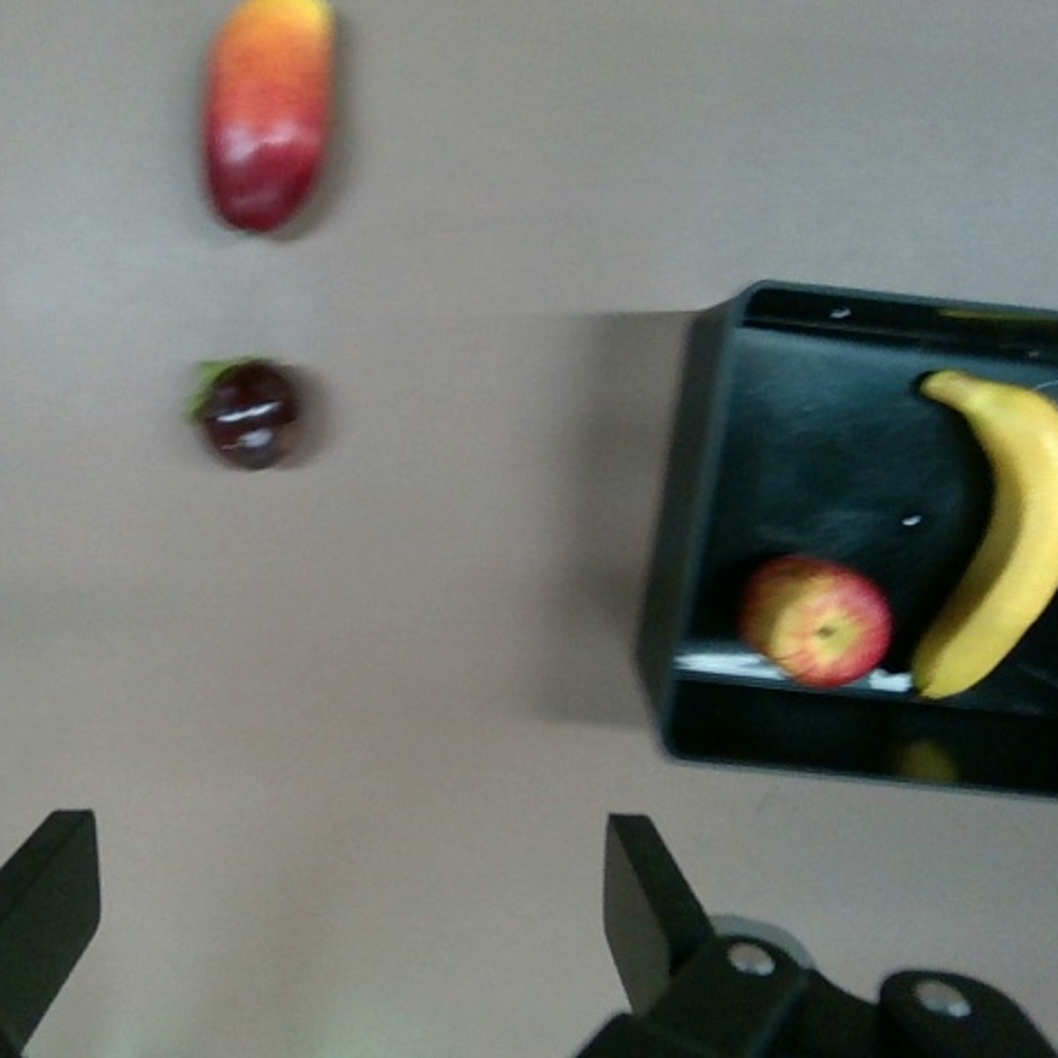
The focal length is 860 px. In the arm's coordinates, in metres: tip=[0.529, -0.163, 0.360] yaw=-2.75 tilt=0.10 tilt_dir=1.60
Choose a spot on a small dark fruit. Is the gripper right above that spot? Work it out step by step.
Small dark fruit: pixel (247, 412)
Where the gripper would land: (410, 526)
Error right in the image ≈ -0.084 m
Error up in the image ≈ 0.072 m
Image right, in the arm's axes = (cos(yaw), sin(yaw)) = (cos(-2.75), sin(-2.75)) = (-0.924, -0.382)
Image up, in the arm's axes = (-sin(yaw), cos(yaw)) = (0.382, -0.924)
Move = error right × image right + error up × image up = -0.084 × (-0.924, -0.382) + 0.072 × (0.382, -0.924) = (0.105, -0.034) m
Goal = tip + move = (0.529, -0.163) + (0.105, -0.034) = (0.634, -0.197) m
Length of the move = √(0.105² + (-0.034)²) = 0.110 m
Lined up (within 0.02 m)? 0.110 ≥ 0.02, so no
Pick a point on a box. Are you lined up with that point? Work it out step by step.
Box: pixel (810, 445)
Where the gripper would land: (410, 526)
Error right in the image ≈ 0.237 m
Error up in the image ≈ 0.045 m
Image right, in the arm's axes = (cos(yaw), sin(yaw)) = (cos(-2.75), sin(-2.75)) = (-0.924, -0.382)
Image up, in the arm's axes = (-sin(yaw), cos(yaw)) = (0.382, -0.924)
Move = error right × image right + error up × image up = 0.237 × (-0.924, -0.382) + 0.045 × (0.382, -0.924) = (-0.202, -0.132) m
Goal = tip + move = (0.529, -0.163) + (-0.202, -0.132) = (0.327, -0.295) m
Length of the move = √((-0.202)² + (-0.132)²) = 0.241 m
Lined up (within 0.02 m)? 0.241 ≥ 0.02, so no
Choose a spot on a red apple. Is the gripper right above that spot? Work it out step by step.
Red apple: pixel (814, 614)
Where the gripper would land: (410, 526)
Error right in the image ≈ 0.219 m
Error up in the image ≈ -0.040 m
Image right, in the arm's axes = (cos(yaw), sin(yaw)) = (cos(-2.75), sin(-2.75)) = (-0.924, -0.382)
Image up, in the arm's axes = (-sin(yaw), cos(yaw)) = (0.382, -0.924)
Move = error right × image right + error up × image up = 0.219 × (-0.924, -0.382) + (-0.040) × (0.382, -0.924) = (-0.218, -0.047) m
Goal = tip + move = (0.529, -0.163) + (-0.218, -0.047) = (0.311, -0.210) m
Length of the move = √((-0.218)² + (-0.047)²) = 0.223 m
Lined up (within 0.02 m)? 0.223 ≥ 0.02, so no
